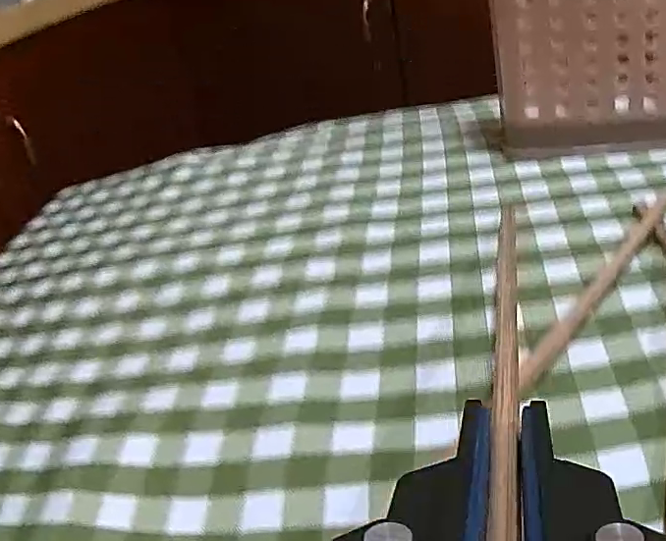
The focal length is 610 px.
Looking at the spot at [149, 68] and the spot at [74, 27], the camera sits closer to the spot at [74, 27].
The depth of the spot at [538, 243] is 28 centimeters.
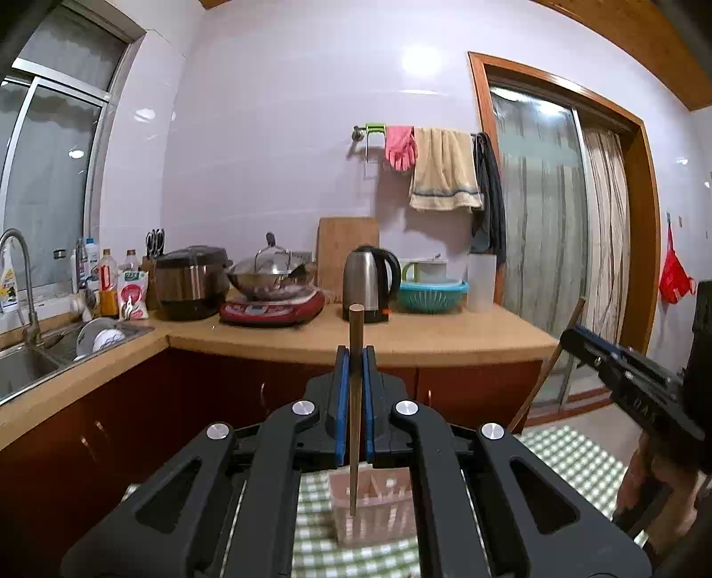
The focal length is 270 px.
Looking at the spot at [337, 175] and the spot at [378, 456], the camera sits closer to the spot at [378, 456].
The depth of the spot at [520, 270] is 138 centimeters.
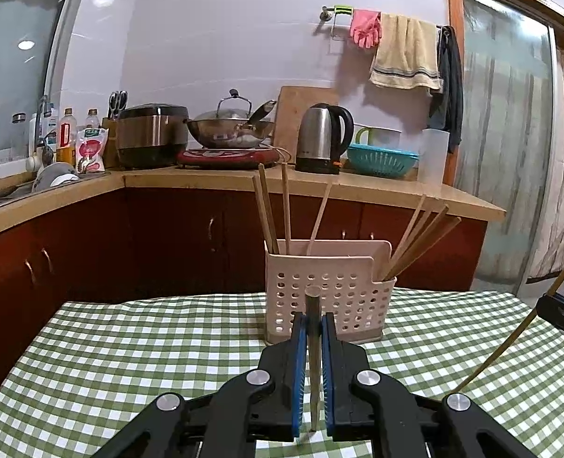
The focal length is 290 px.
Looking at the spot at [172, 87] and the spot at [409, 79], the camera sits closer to the spot at [409, 79].
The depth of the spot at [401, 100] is 111 centimeters.
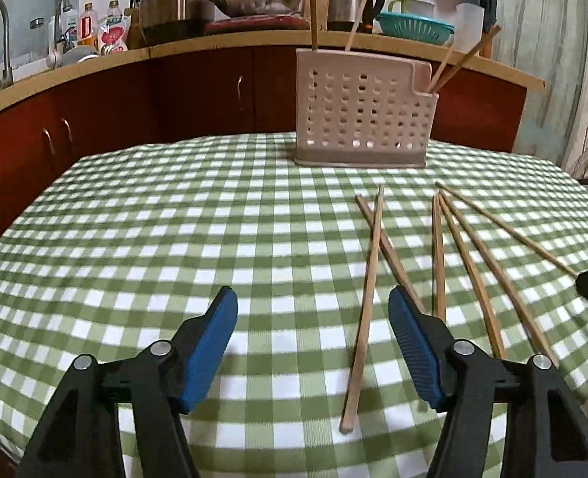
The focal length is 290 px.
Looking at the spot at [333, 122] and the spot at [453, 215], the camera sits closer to the spot at [453, 215].
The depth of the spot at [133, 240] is 24 centimeters.
